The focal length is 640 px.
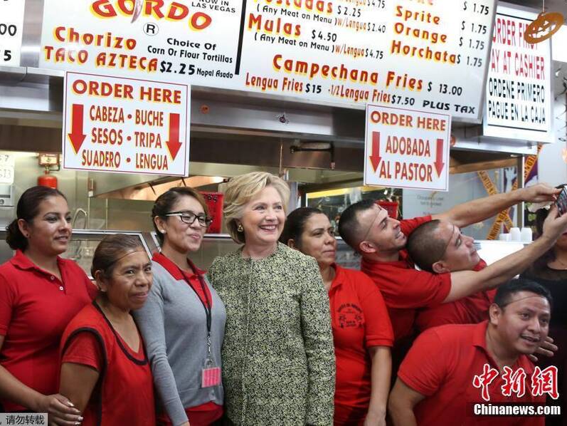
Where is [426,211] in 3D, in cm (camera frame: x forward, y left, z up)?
(590, -131, 2)

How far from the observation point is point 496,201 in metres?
2.57

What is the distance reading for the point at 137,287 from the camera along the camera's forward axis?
1.92 meters

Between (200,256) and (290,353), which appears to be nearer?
(290,353)

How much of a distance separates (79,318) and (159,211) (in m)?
0.48

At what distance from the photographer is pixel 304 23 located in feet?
10.2

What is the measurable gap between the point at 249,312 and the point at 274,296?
0.33 ft

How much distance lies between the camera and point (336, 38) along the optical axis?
3.18 m

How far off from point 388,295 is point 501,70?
6.28ft

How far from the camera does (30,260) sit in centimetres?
205

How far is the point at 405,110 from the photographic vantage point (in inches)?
126

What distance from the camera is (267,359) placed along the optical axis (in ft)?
6.85

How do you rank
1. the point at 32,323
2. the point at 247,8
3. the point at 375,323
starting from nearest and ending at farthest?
the point at 32,323
the point at 375,323
the point at 247,8

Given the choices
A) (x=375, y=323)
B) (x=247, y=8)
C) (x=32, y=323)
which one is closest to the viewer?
(x=32, y=323)

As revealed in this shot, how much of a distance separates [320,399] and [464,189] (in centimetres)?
421

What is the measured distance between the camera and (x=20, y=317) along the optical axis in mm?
1925

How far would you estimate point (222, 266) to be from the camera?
90.6 inches

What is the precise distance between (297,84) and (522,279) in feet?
4.98

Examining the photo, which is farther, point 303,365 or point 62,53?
point 62,53

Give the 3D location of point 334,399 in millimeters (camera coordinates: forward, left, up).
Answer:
(2214, -175, -646)

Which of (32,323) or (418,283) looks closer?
(32,323)

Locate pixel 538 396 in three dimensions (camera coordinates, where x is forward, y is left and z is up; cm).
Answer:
(195, -77, -56)

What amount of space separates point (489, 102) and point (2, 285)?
2.76 metres
